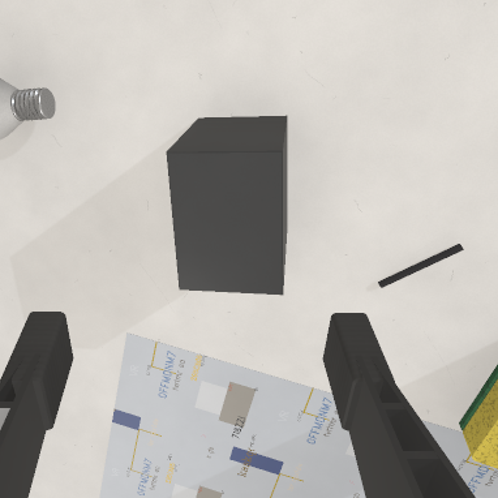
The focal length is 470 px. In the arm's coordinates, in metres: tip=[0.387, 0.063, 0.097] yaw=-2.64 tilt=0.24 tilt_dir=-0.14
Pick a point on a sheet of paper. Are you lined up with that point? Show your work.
Sheet of paper: pixel (257, 466)
Spot straight below the gripper: (235, 217)
Error right in the picture: about 0.014 m
Error up in the picture: about -0.229 m
Picture right, in the arm's axes = (cos(yaw), sin(yaw)) = (cos(-2.64), sin(-2.64)) = (-0.877, -0.481)
Picture up, in the arm's axes = (-sin(yaw), cos(yaw)) = (0.481, -0.877)
Move = error right * picture right + error up * picture up = 0.014 * (-0.877, -0.481) + (-0.229) * (0.481, -0.877) = (-0.122, 0.194) m
New position = tip + move = (0.387, 0.063) + (-0.122, 0.194) = (0.265, 0.257) m
Distance to move = sqrt((-0.122)^2 + 0.194^2) = 0.229 m
Lined up (within 0.02 m)? 0.229 >= 0.02, so no
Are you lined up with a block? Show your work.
Block: pixel (230, 204)
Spot straight below the gripper: (235, 217)
Error right in the picture: about -0.002 m
Error up in the picture: about 0.006 m
Picture right, in the arm's axes = (cos(yaw), sin(yaw)) = (cos(-2.64), sin(-2.64)) = (-0.877, -0.481)
Picture up, in the arm's axes = (-sin(yaw), cos(yaw)) = (0.481, -0.877)
Move = error right * picture right + error up * picture up = -0.002 * (-0.877, -0.481) + 0.006 * (0.481, -0.877) = (0.005, -0.004) m
New position = tip + move = (0.387, 0.063) + (0.005, -0.004) = (0.392, 0.059) m
Distance to move = sqrt(0.005^2 + (-0.004)^2) = 0.006 m
Lined up (within 0.02 m)? 0.006 < 0.02, so yes
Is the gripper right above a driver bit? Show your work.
Driver bit: pixel (421, 265)
Spot straight below the gripper: (235, 217)
Error right in the picture: about 0.097 m
Error up in the picture: about -0.050 m
Picture right, in the arm's axes = (cos(yaw), sin(yaw)) = (cos(-2.64), sin(-2.64)) = (-0.877, -0.481)
Picture up, in the arm's axes = (-sin(yaw), cos(yaw)) = (0.481, -0.877)
Move = error right * picture right + error up * picture up = 0.097 * (-0.877, -0.481) + (-0.050) * (0.481, -0.877) = (-0.109, -0.003) m
New position = tip + move = (0.387, 0.063) + (-0.109, -0.003) = (0.278, 0.060) m
Distance to move = sqrt((-0.109)^2 + (-0.003)^2) = 0.109 m
Lined up (within 0.02 m)? 0.109 >= 0.02, so no
